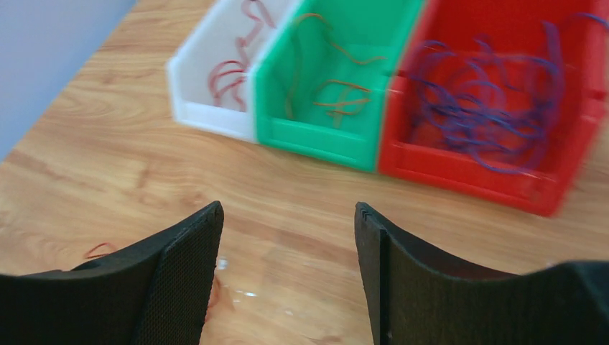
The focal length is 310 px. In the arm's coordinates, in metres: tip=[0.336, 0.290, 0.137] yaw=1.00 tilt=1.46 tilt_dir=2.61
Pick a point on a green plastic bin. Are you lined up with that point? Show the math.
Green plastic bin: pixel (373, 24)
Spot straight below the gripper: (341, 275)
Error right in the picture ≈ 0.059 m
Error up in the picture ≈ 0.248 m
Picture right, in the arm's axes = (cos(yaw), sin(yaw)) = (cos(1.00), sin(1.00)) = (0.540, 0.841)
Picture up, in the arm's axes = (-sin(yaw), cos(yaw)) = (-0.841, 0.540)
Move = error right · picture right + error up · picture up = 0.059 · (0.540, 0.841) + 0.248 · (-0.841, 0.540) = (-0.177, 0.184) m
New position = tip + move = (0.336, 0.290) + (-0.177, 0.184) = (0.159, 0.474) m
Distance to move = √((-0.177)² + 0.184²) = 0.255 m
Lined up (within 0.02 m)? 0.255 ≥ 0.02, so no
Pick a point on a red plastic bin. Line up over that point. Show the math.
Red plastic bin: pixel (455, 19)
Spot straight below the gripper: (341, 275)
Error right in the picture ≈ 0.131 m
Error up in the picture ≈ 0.208 m
Picture right, in the arm's axes = (cos(yaw), sin(yaw)) = (cos(1.00), sin(1.00)) = (0.540, 0.841)
Picture up, in the arm's axes = (-sin(yaw), cos(yaw)) = (-0.841, 0.540)
Move = error right · picture right + error up · picture up = 0.131 · (0.540, 0.841) + 0.208 · (-0.841, 0.540) = (-0.104, 0.222) m
New position = tip + move = (0.336, 0.290) + (-0.104, 0.222) = (0.232, 0.512) m
Distance to move = √((-0.104)² + 0.222²) = 0.245 m
Lined up to begin with (within 0.02 m)? 0.245 ≥ 0.02, so no
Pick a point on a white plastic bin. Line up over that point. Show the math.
White plastic bin: pixel (238, 23)
Spot straight below the gripper: (341, 275)
Error right in the picture ≈ -0.100 m
Error up in the picture ≈ 0.304 m
Picture right, in the arm's axes = (cos(yaw), sin(yaw)) = (cos(1.00), sin(1.00)) = (0.540, 0.841)
Picture up, in the arm's axes = (-sin(yaw), cos(yaw)) = (-0.841, 0.540)
Move = error right · picture right + error up · picture up = -0.100 · (0.540, 0.841) + 0.304 · (-0.841, 0.540) = (-0.310, 0.080) m
New position = tip + move = (0.336, 0.290) + (-0.310, 0.080) = (0.026, 0.370) m
Distance to move = √((-0.310)² + 0.080²) = 0.320 m
Lined up to begin with (within 0.02 m)? 0.320 ≥ 0.02, so no
